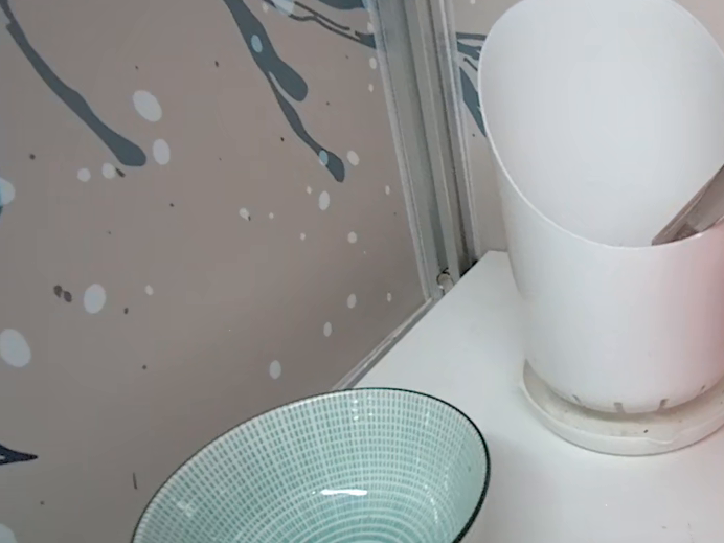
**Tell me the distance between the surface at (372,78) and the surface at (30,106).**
22.8 cm

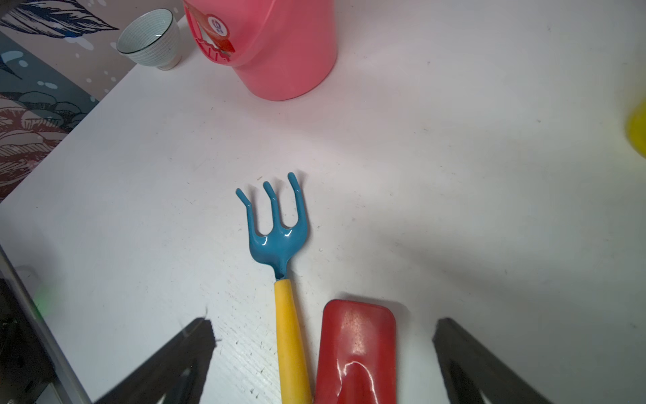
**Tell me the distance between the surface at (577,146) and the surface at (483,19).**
21.4 cm

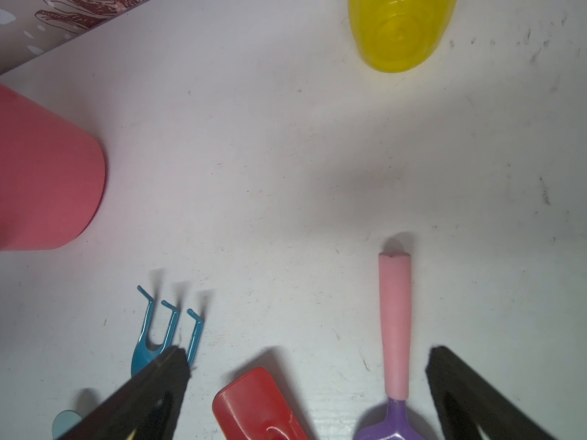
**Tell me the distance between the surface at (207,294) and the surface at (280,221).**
10.7 cm

